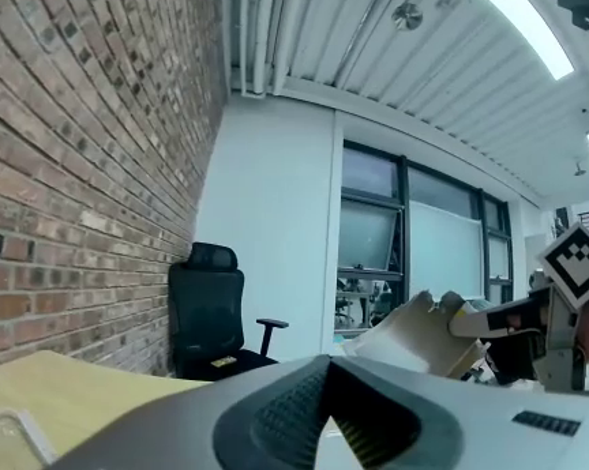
What is the Euclidean distance between pixel (x=511, y=188) and pixel (x=265, y=190)? Use centimeters. No need to be exact.
About 409 cm.
What is the Euclidean distance between pixel (x=351, y=304) and pixel (x=308, y=251)? Use centimeters. No need to be exact.
About 86 cm.
What is the Euclidean distance between pixel (x=468, y=172) and pixel (x=442, y=215)? Use centimeters. No need to be exact.
About 88 cm.
Checking: how far is pixel (x=442, y=215) from my camera right now? Use centimeters. No need to be exact.
Maybe 242 cm.
Tell me whether pixel (x=511, y=188) is closer to the camera than pixel (x=315, y=240). Yes or no?
No
Which one is less deep in the scene, pixel (x=308, y=251) or pixel (x=468, y=172)?
Pixel (x=308, y=251), by the look of it.
